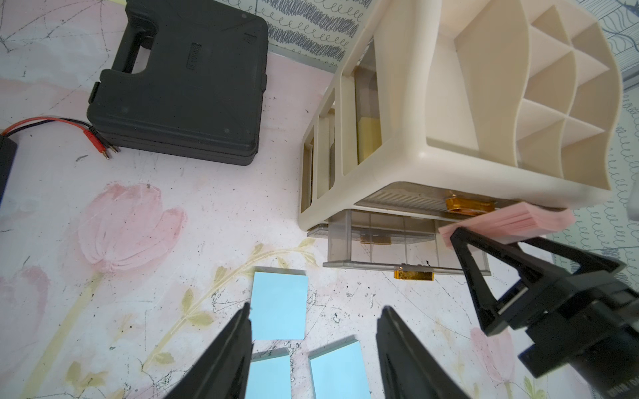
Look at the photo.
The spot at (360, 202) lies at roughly twenty centimetres from the camera.
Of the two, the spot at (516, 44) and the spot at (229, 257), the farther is the spot at (229, 257).
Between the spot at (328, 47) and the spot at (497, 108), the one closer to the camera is the spot at (497, 108).
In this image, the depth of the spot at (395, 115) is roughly fifteen centimetres.
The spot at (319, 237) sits thirty-six centimetres from the camera.
